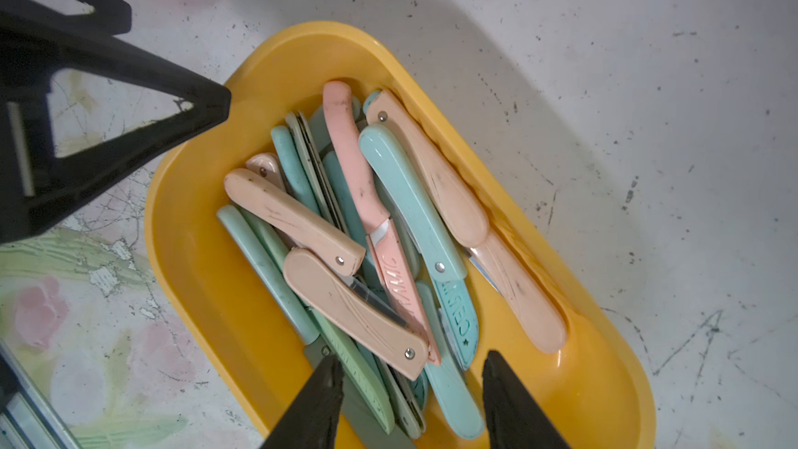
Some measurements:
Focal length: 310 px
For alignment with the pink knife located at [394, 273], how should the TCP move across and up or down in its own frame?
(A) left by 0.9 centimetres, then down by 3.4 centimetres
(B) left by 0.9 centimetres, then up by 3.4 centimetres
A
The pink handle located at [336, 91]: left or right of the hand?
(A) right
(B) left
B
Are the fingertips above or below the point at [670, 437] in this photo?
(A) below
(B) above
B
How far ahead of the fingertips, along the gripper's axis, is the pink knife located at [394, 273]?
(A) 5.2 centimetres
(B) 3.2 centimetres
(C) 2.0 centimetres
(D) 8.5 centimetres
D
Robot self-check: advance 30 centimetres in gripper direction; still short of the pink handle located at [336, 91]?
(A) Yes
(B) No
B
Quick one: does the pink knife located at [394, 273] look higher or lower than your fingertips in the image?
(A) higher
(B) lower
A
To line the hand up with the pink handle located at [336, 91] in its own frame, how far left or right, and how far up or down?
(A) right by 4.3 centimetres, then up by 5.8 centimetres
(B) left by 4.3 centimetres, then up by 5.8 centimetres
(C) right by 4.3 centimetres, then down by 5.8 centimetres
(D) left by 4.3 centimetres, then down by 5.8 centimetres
B
